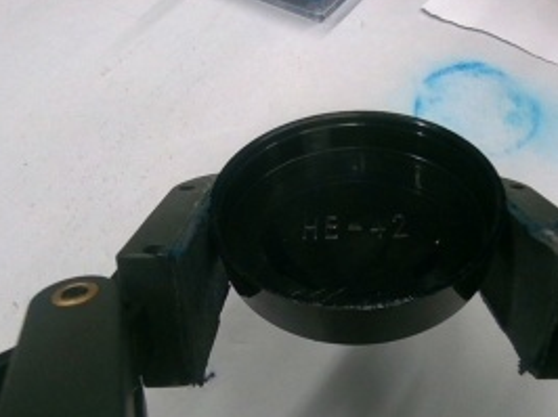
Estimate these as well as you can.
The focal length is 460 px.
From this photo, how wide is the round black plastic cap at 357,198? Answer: About 2.2 inches
